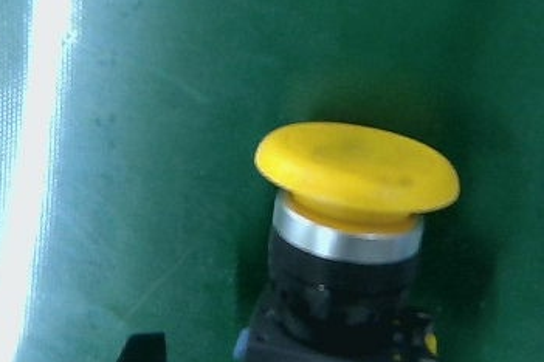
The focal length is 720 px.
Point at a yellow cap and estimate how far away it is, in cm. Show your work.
Location: (355, 178)
Edges: (256, 162), (458, 195)
Size in the image = sqrt((458 - 256)**2 + (195 - 162)**2) = 205 px
Actual size ~ 4.2 cm
Distance from the camera = focal length * actual size / size in the image = 720 * 4.2 / 205 = 14.8 cm
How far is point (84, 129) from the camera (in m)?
0.164
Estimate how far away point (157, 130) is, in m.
0.163
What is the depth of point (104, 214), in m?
0.166
